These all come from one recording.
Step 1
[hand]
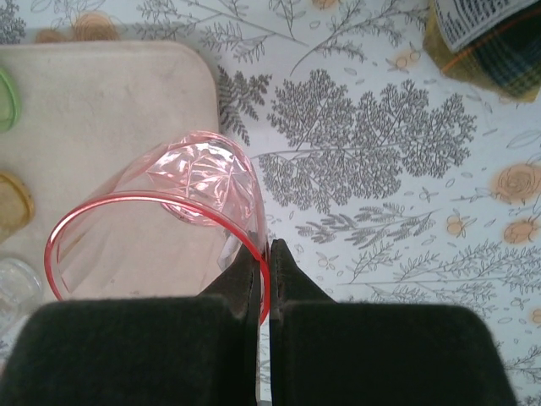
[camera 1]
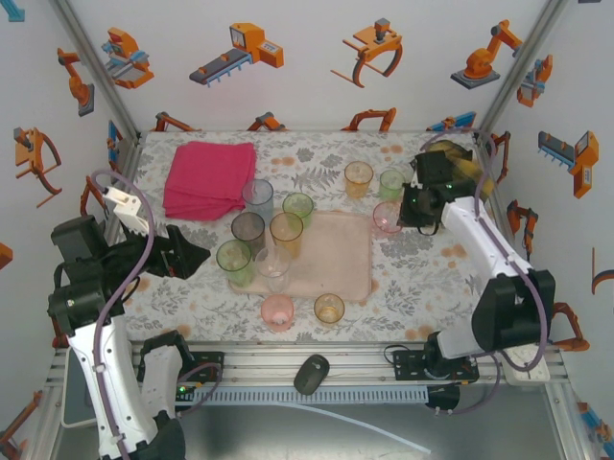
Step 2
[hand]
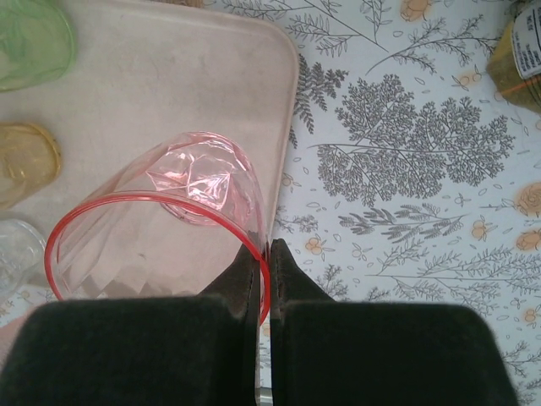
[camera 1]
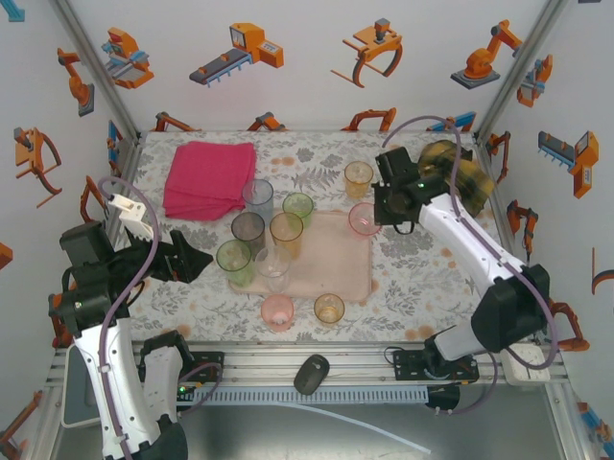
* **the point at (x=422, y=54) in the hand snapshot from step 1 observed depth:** 9in
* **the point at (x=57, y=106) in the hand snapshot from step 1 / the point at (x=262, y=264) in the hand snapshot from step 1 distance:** 10in
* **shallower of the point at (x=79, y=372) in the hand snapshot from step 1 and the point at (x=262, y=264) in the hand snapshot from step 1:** the point at (x=79, y=372) in the hand snapshot from step 1
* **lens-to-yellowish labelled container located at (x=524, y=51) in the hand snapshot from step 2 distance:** 8in
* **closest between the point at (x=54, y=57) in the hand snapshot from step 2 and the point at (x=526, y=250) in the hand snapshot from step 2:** the point at (x=54, y=57) in the hand snapshot from step 2
